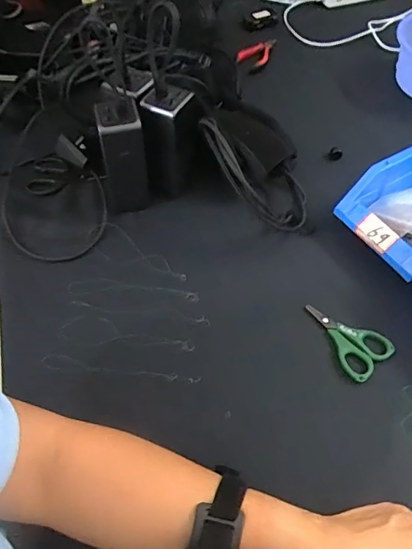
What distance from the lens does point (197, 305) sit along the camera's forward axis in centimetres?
50.0

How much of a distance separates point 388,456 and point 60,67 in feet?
2.350

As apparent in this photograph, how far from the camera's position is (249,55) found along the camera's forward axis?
785 mm

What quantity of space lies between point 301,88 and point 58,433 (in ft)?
2.192

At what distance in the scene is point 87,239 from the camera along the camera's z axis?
0.547 metres

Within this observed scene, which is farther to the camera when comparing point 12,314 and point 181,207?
point 181,207

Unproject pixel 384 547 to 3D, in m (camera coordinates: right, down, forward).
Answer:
(0.126, 0.193, 0.314)

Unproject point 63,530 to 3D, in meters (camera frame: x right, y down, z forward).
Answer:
(-0.109, 0.196, 0.339)

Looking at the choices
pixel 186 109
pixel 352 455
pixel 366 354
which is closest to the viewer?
pixel 352 455

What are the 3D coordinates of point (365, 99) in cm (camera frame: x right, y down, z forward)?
(27.1, -29.9, 76.4)

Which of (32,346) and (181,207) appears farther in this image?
(181,207)

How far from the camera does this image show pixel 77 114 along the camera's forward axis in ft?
2.165

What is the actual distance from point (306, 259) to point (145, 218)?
21.4cm

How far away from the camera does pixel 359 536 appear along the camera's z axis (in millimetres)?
320

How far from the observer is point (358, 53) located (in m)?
0.807

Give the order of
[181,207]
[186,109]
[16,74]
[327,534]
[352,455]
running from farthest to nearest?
[16,74], [181,207], [186,109], [352,455], [327,534]

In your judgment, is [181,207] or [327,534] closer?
[327,534]

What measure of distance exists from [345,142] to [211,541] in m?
0.634

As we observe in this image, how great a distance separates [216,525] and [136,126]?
394 mm

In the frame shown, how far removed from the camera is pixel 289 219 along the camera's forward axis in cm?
56.9

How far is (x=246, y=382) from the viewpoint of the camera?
17.73 inches

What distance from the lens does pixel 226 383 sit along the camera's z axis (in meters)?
0.450

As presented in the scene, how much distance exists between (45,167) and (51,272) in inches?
6.99
